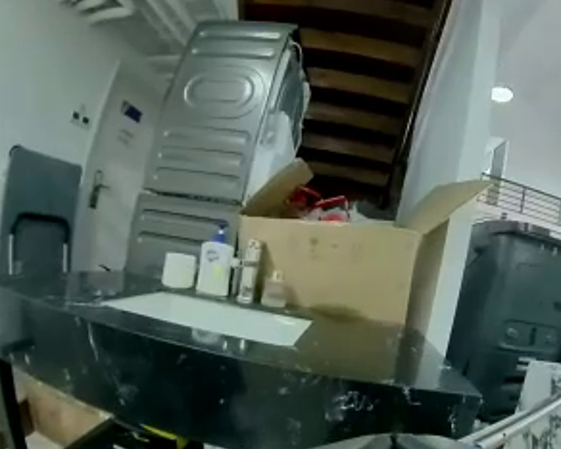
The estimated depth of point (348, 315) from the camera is three feet.
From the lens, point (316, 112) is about eight feet away.
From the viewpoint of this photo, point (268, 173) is four feet away.
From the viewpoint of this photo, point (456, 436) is one foot away.
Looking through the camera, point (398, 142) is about eight feet away.
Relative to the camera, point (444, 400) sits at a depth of one foot.
